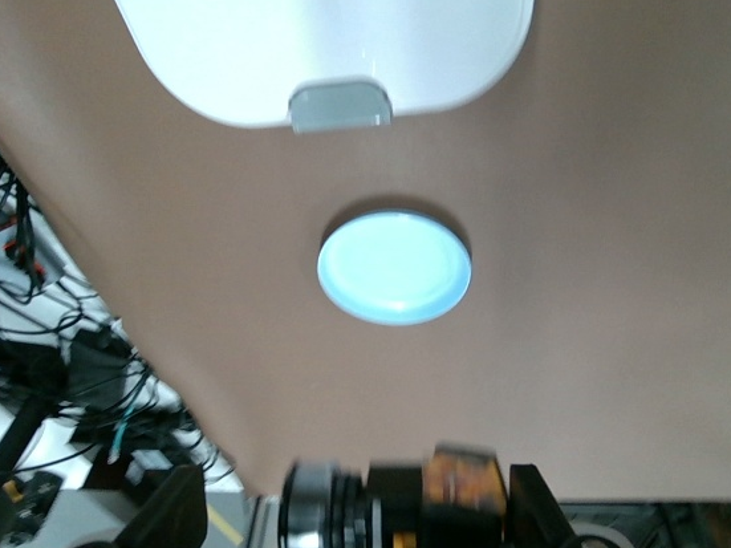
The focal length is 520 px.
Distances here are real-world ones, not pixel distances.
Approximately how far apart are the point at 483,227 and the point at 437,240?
0.185 feet

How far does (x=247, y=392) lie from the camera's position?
90.5cm

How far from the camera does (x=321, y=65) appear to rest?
31.9cm

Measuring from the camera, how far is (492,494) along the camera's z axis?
0.504 ft

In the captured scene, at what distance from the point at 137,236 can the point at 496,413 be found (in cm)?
63.6

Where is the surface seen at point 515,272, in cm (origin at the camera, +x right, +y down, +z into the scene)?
(19.0, -0.2, 64.2)

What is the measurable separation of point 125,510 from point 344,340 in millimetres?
705

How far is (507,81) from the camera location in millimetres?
471

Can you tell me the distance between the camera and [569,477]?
1.04 m

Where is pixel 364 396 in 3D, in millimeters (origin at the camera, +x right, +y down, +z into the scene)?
(-2, 210, 882)

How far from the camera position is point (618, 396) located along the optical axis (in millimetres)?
819

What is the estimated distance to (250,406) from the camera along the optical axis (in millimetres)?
939

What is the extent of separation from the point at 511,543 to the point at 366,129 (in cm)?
44.3

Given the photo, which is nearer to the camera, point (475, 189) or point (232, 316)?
point (475, 189)

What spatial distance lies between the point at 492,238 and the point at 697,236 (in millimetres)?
235

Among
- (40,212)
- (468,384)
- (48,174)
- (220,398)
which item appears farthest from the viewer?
(220,398)

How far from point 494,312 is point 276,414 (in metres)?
0.47

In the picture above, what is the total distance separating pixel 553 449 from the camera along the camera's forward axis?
38.03 inches

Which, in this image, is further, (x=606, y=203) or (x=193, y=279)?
(x=193, y=279)

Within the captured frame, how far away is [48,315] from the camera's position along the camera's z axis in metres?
0.82

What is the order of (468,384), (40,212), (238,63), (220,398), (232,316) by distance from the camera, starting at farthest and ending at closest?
(220,398)
(468,384)
(232,316)
(40,212)
(238,63)

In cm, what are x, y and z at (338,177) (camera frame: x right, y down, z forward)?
(-2.8, -10.5, 56.5)

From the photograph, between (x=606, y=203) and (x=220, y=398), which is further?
(x=220, y=398)
